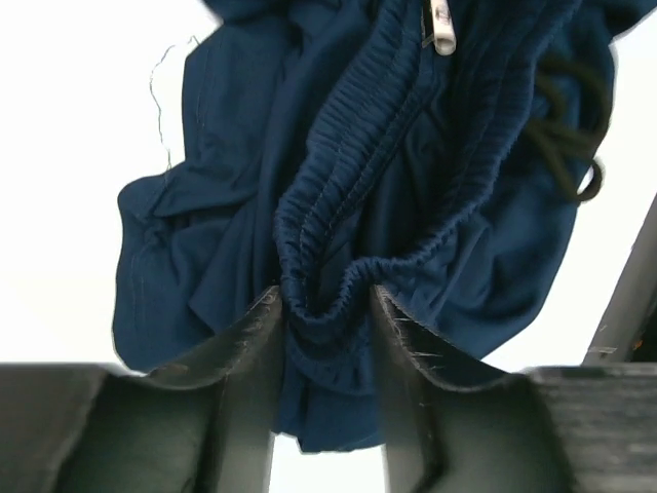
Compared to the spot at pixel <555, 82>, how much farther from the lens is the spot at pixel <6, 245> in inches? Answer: 1.3
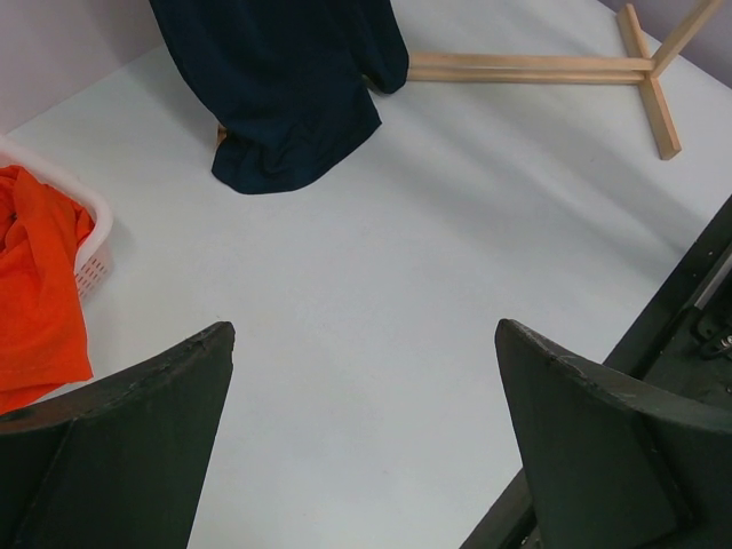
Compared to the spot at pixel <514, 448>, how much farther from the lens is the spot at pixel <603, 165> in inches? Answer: 5.3
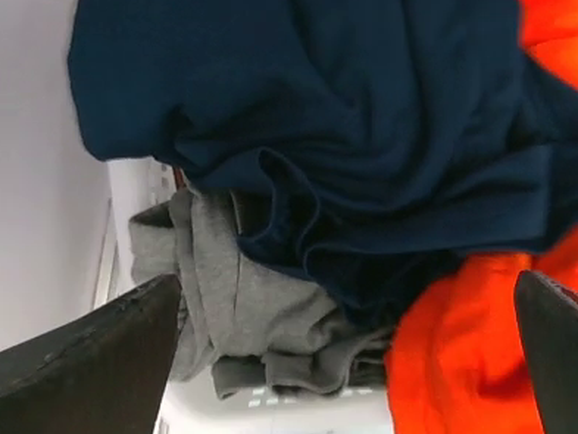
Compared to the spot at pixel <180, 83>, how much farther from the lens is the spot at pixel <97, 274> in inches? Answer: 7.3
